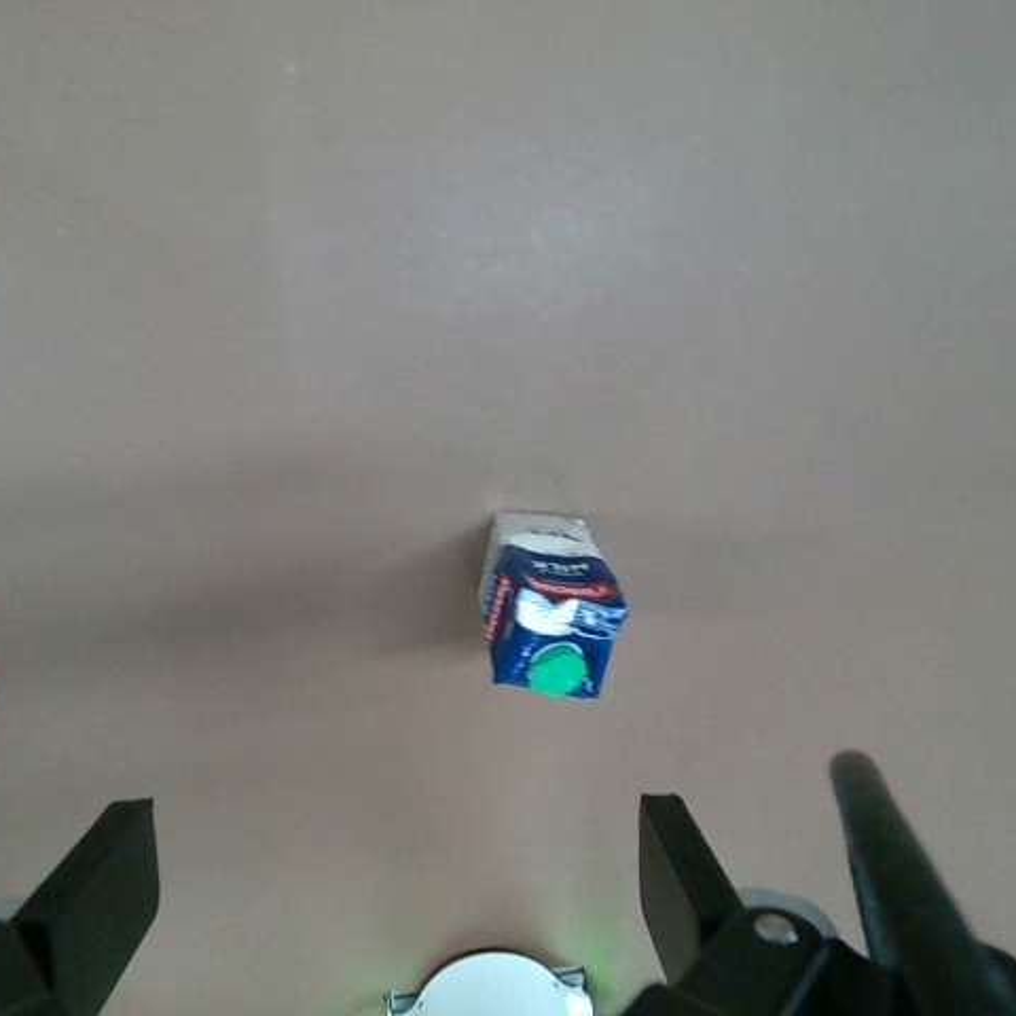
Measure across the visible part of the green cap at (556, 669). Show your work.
True size ≈ 3.6 cm
Endpoints: (530, 669), (587, 669)
Size in pixels = 587 − 530 = 57 px
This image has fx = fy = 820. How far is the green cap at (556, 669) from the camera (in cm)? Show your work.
Distance from the camera = focal length × true size ÷ size in pixels = 820 × 3.6 ÷ 57 = 51.8 cm
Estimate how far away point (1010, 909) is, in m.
0.769
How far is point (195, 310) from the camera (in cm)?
60.7
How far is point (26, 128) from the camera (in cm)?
57.4
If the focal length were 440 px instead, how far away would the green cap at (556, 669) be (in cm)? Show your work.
Distance from the camera = focal length × true size ÷ size in pixels = 440 × 3.6 ÷ 57 = 27.8 cm
